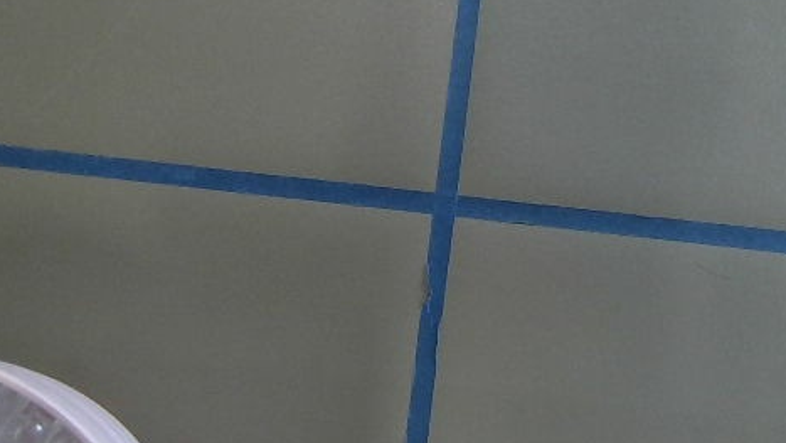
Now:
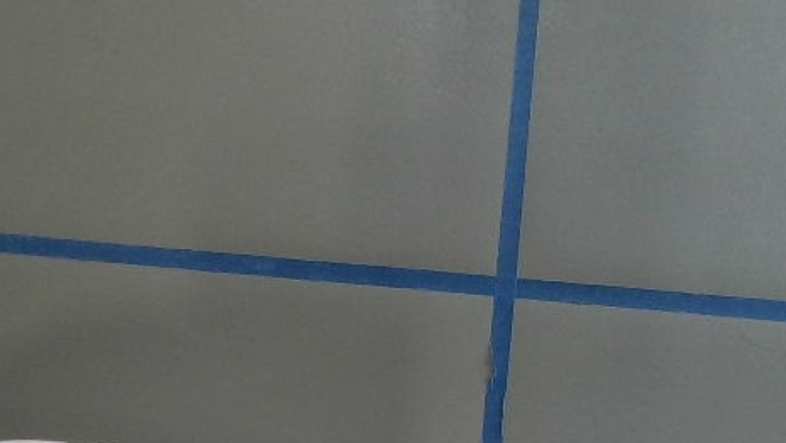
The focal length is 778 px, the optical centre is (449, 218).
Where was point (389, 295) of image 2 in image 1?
[319, 210]
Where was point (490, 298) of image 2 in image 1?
[428, 217]
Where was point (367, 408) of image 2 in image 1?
[292, 330]
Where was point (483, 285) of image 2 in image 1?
[421, 202]
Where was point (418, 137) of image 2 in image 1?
[355, 39]
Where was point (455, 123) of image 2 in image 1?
[396, 25]
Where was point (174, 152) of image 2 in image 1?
[88, 49]
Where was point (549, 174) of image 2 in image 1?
[496, 83]
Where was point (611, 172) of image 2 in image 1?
[564, 83]
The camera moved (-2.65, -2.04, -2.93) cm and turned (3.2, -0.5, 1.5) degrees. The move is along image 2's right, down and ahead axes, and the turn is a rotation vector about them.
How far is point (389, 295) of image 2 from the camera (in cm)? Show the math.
Match in image 1: (319, 210)
Lens distortion: small
With the camera's turn undone = (319, 210) rotated by (-3.2, 0.5, -1.5) degrees = (326, 257)
Shift in x = 326 - 389 = -63 px
Pixels from centre = 326 - 449 = -123 px
Depth = (focal length · move right - pixels from centre · move ahead) / shift = (778 · (-2.65) - (-123) · (-2.93)) / (-63) = (-2061.7 - 360.39) / (-63) = -2422.09 / (-63) = 38.4 cm
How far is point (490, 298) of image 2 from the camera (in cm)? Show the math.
Match in image 1: (428, 217)
Lens distortion: small
With the camera's turn undone = (428, 217) rotated by (-3.2, 0.5, -1.5) degrees = (435, 261)
Shift in x = 435 - 490 = -55 px
Pixels from centre = 435 - 449 = -14 px
Depth = (focal length · move right - pixels from centre · move ahead) / shift = (778 · (-2.65) - (-14) · (-2.93)) / (-55) = (-2061.7 - 41.02) / (-55) = -2102.72 / (-55) = 38.2 cm
